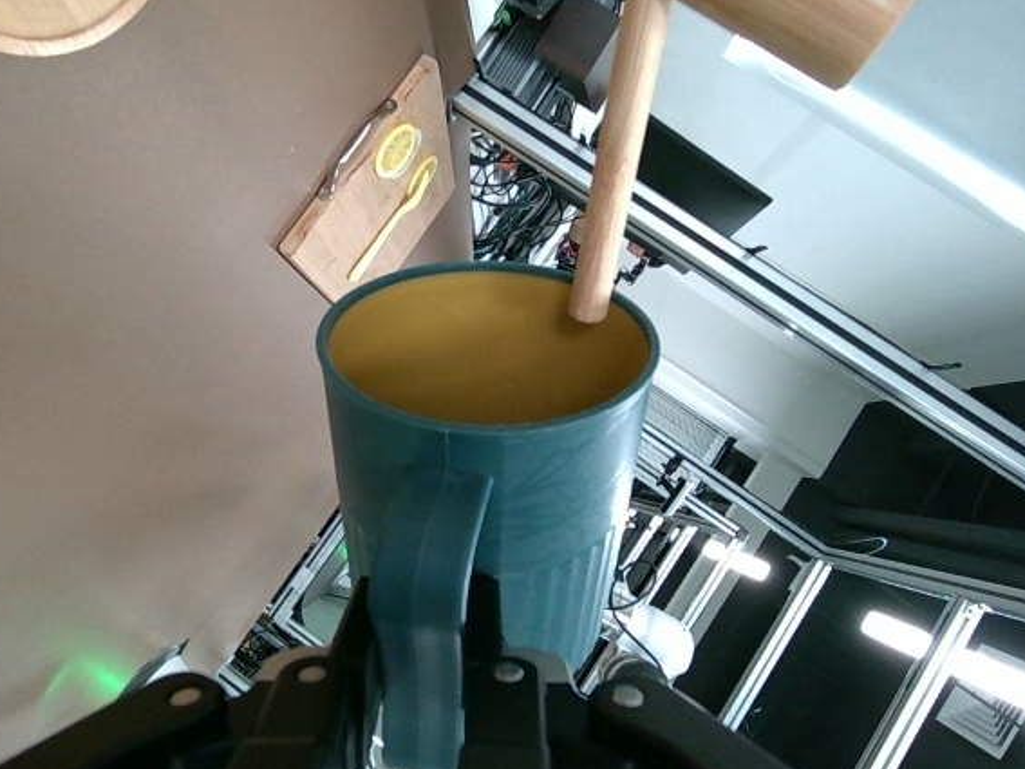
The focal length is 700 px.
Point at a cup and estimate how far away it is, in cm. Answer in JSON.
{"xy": [441, 496], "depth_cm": 13.6}
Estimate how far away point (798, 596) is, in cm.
178.6
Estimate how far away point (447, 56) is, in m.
0.713
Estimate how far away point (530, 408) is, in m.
0.207
